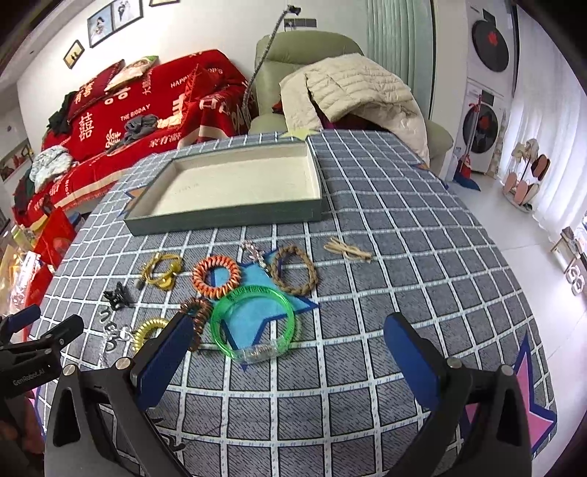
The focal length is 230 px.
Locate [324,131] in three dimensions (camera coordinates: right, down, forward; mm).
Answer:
(98, -315, 536)

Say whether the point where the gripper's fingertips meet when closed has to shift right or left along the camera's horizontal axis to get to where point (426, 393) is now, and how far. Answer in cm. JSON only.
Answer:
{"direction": "right", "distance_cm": 4.9}

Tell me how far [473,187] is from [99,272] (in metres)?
2.215

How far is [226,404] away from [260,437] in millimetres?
39

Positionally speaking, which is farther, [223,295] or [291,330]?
[223,295]

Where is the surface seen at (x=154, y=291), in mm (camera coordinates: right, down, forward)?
(-153, 47, 226)

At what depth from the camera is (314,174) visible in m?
0.331

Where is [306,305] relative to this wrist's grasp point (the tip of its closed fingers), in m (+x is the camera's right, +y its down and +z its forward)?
(0.017, 0.014, 0.078)

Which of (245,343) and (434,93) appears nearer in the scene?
(245,343)

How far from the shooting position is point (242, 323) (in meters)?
0.198

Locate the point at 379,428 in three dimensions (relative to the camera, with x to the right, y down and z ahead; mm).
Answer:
(71, 137, 122)

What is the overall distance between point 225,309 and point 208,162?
342 mm

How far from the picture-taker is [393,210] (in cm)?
29.4

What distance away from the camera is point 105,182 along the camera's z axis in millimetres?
1047

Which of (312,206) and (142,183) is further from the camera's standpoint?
(142,183)

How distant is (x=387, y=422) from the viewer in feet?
0.409

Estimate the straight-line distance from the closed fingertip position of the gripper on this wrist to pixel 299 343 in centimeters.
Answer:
6.8

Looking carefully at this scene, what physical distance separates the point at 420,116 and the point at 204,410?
1.115 m

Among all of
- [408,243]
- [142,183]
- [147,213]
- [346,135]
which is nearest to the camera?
[408,243]

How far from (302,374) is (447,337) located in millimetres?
143

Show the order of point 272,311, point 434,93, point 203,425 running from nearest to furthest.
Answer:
1. point 203,425
2. point 272,311
3. point 434,93

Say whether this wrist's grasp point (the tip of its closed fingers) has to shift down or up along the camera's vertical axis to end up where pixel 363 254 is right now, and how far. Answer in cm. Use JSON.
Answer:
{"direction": "up", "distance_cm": 3.2}

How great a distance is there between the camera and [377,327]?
0.184 meters

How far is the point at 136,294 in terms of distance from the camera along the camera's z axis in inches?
8.79

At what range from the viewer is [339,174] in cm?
36.6

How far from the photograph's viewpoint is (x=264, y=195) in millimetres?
333

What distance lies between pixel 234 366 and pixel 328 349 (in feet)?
0.265
